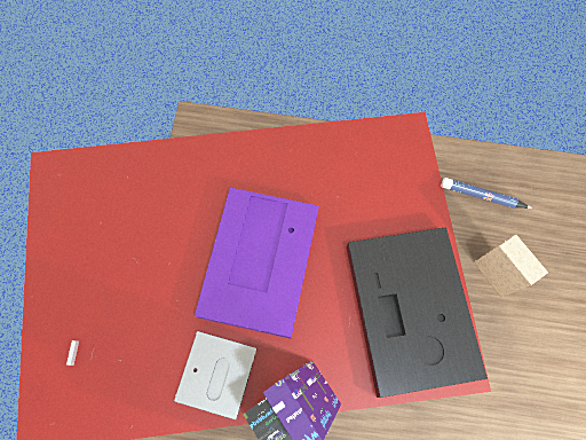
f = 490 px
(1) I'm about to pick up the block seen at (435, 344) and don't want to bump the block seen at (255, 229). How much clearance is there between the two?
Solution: 5 centimeters.
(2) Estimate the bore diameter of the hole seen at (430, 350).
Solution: 4 centimeters.
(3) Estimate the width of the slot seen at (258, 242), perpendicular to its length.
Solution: 5 centimeters.
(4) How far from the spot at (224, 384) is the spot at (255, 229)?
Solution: 20 centimeters.
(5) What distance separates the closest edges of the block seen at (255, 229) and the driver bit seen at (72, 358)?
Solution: 15 centimeters.
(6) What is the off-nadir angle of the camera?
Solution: 18 deg.
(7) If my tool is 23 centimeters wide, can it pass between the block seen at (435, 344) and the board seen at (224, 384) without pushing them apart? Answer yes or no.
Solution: No.
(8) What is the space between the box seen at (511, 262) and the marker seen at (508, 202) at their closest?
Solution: 7 centimeters.
